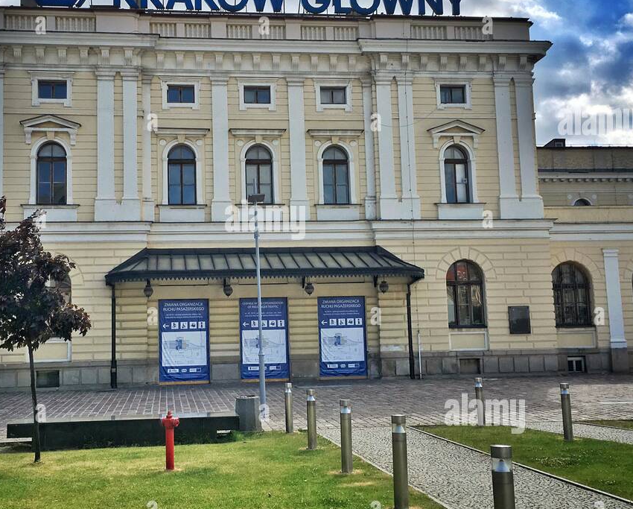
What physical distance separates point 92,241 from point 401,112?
43.9 feet

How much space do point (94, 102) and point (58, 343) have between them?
30.8 ft

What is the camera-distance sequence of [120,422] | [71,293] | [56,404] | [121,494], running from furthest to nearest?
[71,293] → [56,404] → [120,422] → [121,494]

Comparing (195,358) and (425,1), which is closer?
(195,358)

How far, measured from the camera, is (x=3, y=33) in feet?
81.3

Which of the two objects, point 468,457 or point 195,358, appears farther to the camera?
point 195,358

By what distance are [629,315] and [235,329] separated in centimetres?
1694

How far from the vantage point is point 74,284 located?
965 inches

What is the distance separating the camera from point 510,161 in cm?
2868

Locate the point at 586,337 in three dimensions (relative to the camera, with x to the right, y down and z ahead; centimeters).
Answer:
(1134, 352, 2948)

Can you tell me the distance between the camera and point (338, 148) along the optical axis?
2790cm

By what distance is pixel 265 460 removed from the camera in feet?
35.7

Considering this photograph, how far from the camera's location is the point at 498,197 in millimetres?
28468

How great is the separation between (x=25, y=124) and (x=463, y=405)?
1867 cm

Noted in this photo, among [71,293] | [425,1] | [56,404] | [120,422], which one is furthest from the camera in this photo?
[425,1]

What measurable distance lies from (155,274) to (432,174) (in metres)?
12.1

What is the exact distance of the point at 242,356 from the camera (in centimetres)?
2570

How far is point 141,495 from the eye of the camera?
8.57 metres

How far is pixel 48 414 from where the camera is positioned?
1746 cm

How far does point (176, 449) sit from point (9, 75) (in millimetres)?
18824

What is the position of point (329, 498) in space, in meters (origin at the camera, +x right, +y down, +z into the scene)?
(0.15, 2.99, 8.32)

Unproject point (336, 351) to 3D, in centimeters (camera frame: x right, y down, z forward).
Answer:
(78, 378, 2653)
